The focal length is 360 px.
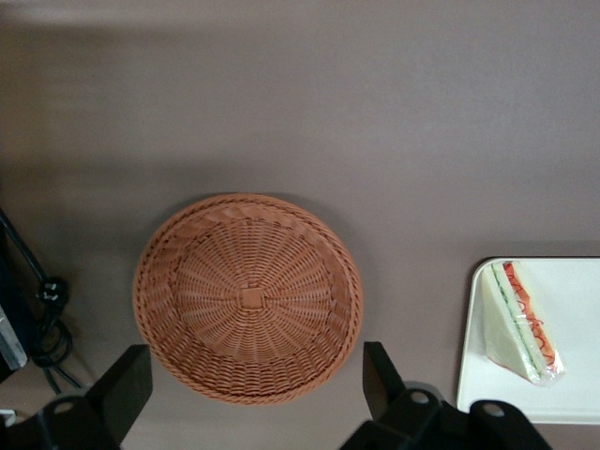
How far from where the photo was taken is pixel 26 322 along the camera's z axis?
0.498 metres

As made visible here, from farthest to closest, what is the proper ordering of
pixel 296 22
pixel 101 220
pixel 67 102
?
pixel 101 220 → pixel 67 102 → pixel 296 22

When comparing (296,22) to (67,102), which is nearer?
(296,22)

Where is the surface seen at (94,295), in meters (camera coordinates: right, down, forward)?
(-0.303, 0.096, 0.527)

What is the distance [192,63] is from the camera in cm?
43.8

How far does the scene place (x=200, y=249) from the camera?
0.489 meters

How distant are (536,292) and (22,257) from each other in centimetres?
72.1

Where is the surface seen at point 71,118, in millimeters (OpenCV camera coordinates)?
(-294, -142, 461)

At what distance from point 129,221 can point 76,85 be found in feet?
0.591

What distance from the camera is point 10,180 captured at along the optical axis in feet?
1.591

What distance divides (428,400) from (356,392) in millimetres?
494

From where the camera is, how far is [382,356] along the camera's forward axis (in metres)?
0.132

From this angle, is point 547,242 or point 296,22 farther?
point 547,242

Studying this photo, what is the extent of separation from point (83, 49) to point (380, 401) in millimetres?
512

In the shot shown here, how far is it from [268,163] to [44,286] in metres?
0.350

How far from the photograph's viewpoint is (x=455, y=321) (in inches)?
20.40

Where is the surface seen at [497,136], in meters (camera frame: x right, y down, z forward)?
(0.241, -0.116, 0.448)

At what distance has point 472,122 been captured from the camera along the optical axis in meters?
0.445

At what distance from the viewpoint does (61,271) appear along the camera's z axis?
20.37 inches

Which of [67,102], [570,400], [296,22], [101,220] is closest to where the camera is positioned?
[296,22]

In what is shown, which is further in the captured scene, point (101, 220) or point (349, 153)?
point (101, 220)

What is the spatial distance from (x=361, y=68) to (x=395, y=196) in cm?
16.2

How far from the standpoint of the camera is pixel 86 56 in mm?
441
